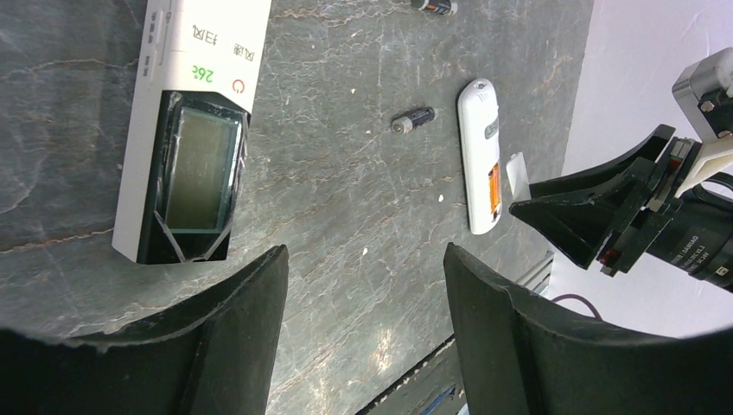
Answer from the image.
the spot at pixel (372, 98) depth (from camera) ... 0.210 m.
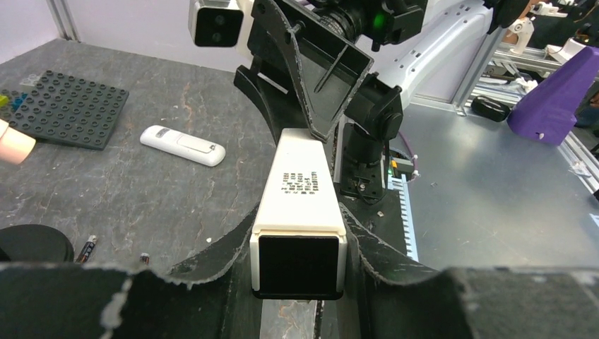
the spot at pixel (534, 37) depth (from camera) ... 1.122 m.
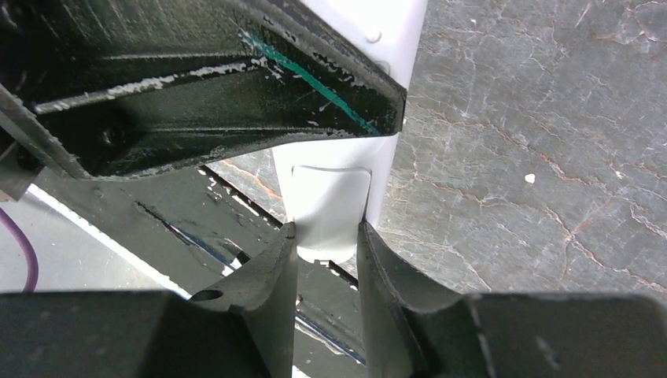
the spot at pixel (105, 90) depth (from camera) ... 0.072 m.
